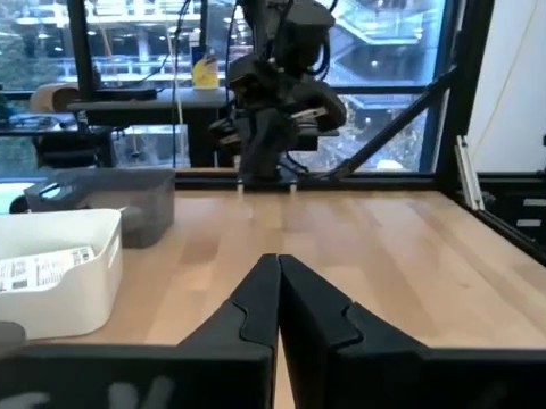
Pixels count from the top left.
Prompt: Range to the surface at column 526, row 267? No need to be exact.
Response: 49 centimeters

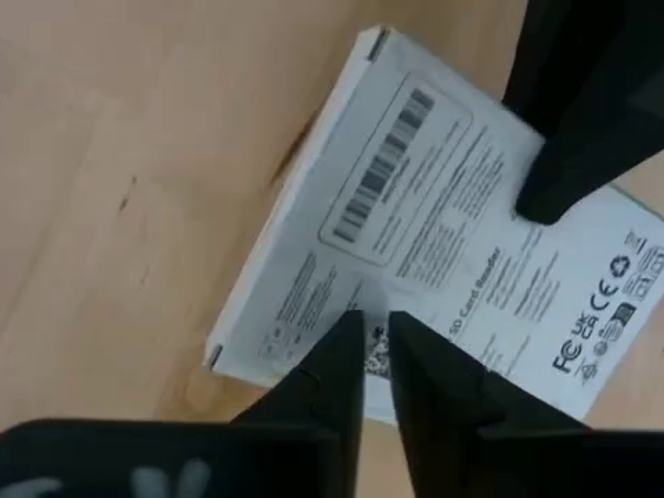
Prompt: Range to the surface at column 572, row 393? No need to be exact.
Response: 13 centimeters

